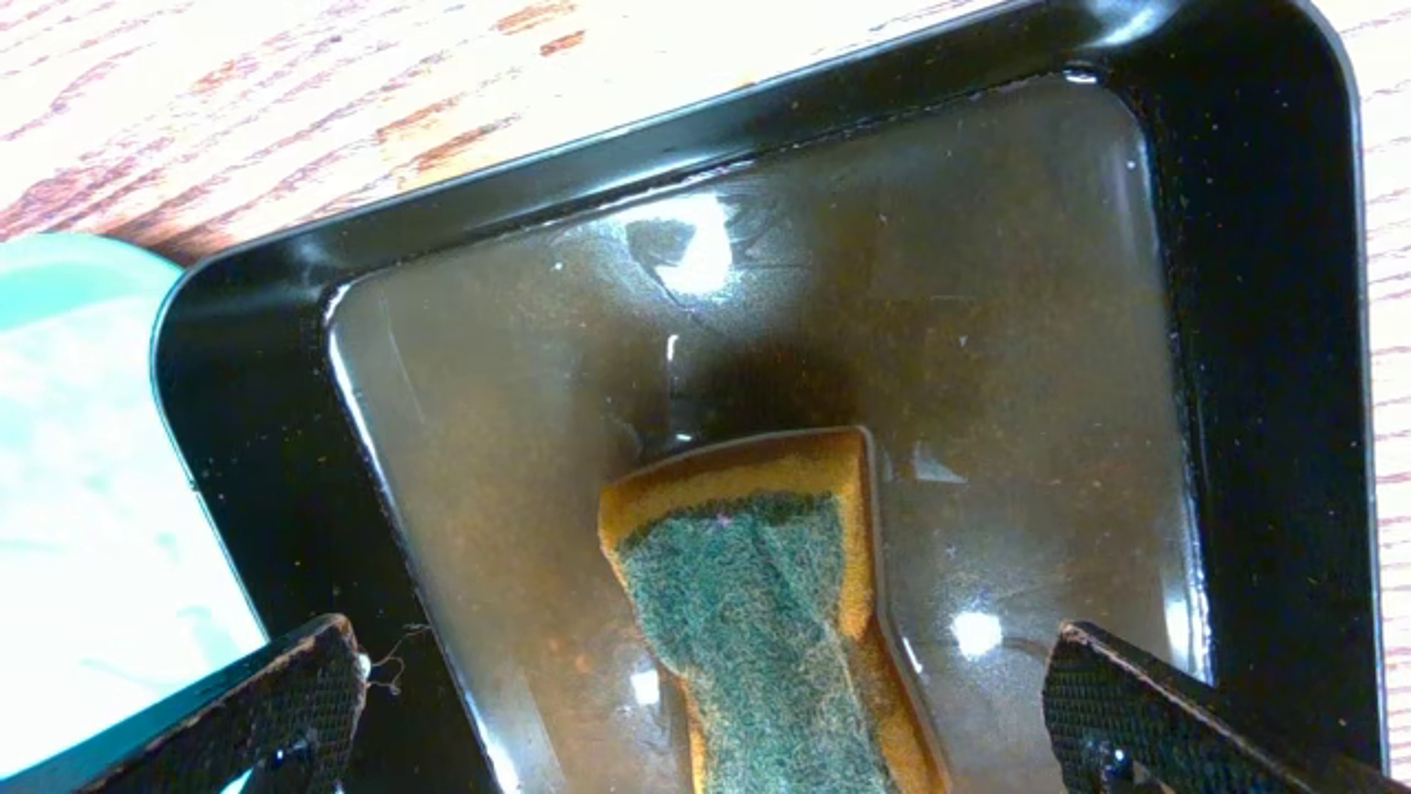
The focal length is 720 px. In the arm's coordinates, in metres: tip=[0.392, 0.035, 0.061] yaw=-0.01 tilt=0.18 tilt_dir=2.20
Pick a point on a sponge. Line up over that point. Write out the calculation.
Sponge: at (737, 526)
Spot straight below the gripper: (721, 534)
Error right in the image ≈ 0.003 m
Error up in the image ≈ 0.002 m
Image right, in the arm's axes = (cos(yaw), sin(yaw)) = (cos(-0.01), sin(-0.01)) = (1.000, -0.010)
Image up, in the arm's axes = (-sin(yaw), cos(yaw)) = (0.010, 1.000)
Move = error right × image right + error up × image up = 0.003 × (1.000, -0.010) + 0.002 × (0.010, 1.000) = (0.003, 0.002) m
Target = tip + move = (0.392, 0.035) + (0.003, 0.002) = (0.395, 0.037) m
Length of the move = √(0.003² + 0.002²) = 0.004 m
Lined up before the move (within 0.02 m)? 0.004 < 0.02, so yes
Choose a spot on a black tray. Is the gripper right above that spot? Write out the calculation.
Black tray: at (1226, 69)
Spot straight below the gripper: (721, 534)
Error right in the image ≈ 0.074 m
Error up in the image ≈ 0.077 m
Image right, in the arm's axes = (cos(yaw), sin(yaw)) = (cos(-0.01), sin(-0.01)) = (1.000, -0.010)
Image up, in the arm's axes = (-sin(yaw), cos(yaw)) = (0.010, 1.000)
Move = error right × image right + error up × image up = 0.074 × (1.000, -0.010) + 0.077 × (0.010, 1.000) = (0.075, 0.076) m
Target = tip + move = (0.392, 0.035) + (0.075, 0.076) = (0.467, 0.111) m
Length of the move = √(0.075² + 0.076²) = 0.107 m
Lined up (within 0.02 m)? 0.107 ≥ 0.02, so no
